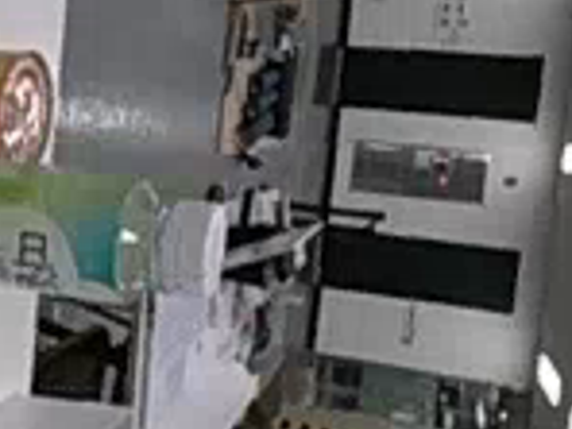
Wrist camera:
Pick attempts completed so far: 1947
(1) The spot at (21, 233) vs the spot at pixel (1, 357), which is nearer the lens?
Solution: The spot at (21, 233) is closer.
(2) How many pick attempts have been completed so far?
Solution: 1947 pick attempts
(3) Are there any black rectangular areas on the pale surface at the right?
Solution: Yes, there are.
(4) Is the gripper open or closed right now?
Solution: I can't tell, because no gripper fingers can be clearly made out in the photo.
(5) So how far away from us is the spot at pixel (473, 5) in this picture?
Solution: Roughly 6.90 metres from the viewpoint.
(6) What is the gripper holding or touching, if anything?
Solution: I can't make out a gripper clearly in this blurry photo, so I can't tell whether it is holding or touching anything.
